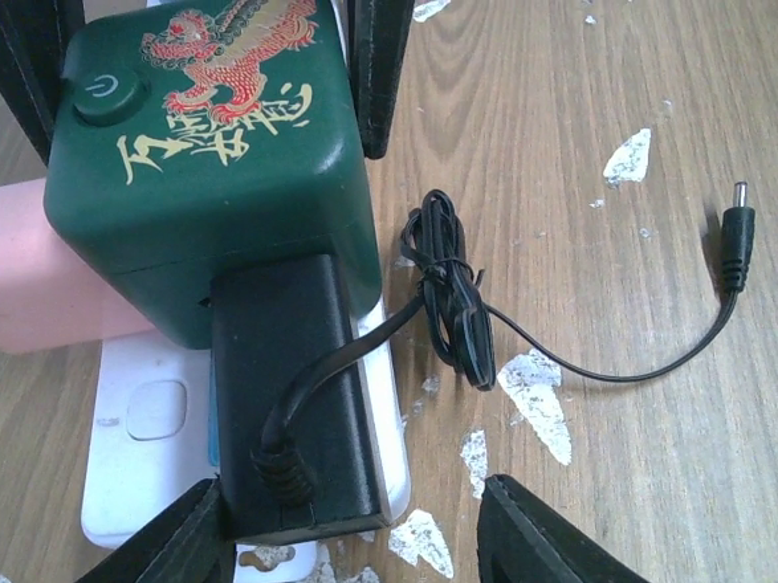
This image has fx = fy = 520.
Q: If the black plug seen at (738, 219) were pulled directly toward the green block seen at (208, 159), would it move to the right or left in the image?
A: Left.
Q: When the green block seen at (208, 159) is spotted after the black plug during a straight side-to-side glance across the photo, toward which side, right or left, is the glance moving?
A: Left.
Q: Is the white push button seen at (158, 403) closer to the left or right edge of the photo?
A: Left.
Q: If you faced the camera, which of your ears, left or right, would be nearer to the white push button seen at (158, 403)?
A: Right.
